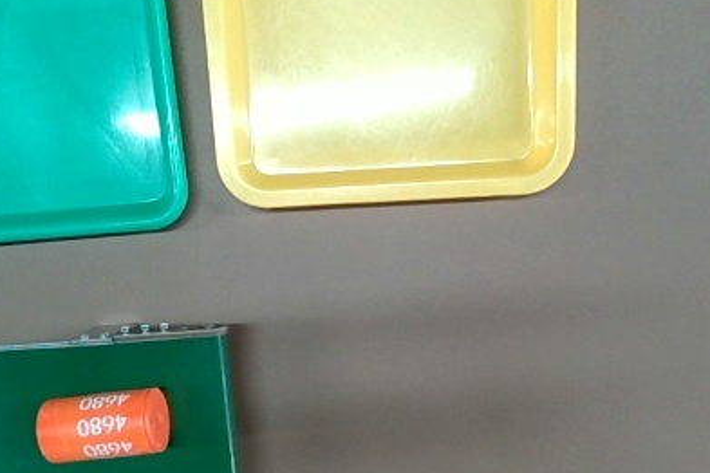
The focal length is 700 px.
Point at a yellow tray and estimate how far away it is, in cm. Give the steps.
Location: (392, 37)
Edge pixels: (208, 54), (575, 54)
Span in pixels = 575 - 208 = 367 px
True span: about 26.7 cm
Distance = focal length * true span / span in pixels = 700 * 26.7 / 367 = 50.9 cm
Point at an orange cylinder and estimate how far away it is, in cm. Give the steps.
Location: (120, 423)
Edge pixels: (36, 433), (169, 419)
Span in pixels = sqrt((169 - 36)^2 + (433 - 419)^2) = 134 px
True span: about 9.3 cm
Distance = focal length * true span / span in pixels = 700 * 9.3 / 134 = 48.6 cm
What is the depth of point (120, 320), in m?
0.57
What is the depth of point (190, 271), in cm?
56.5
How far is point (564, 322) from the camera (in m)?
0.56
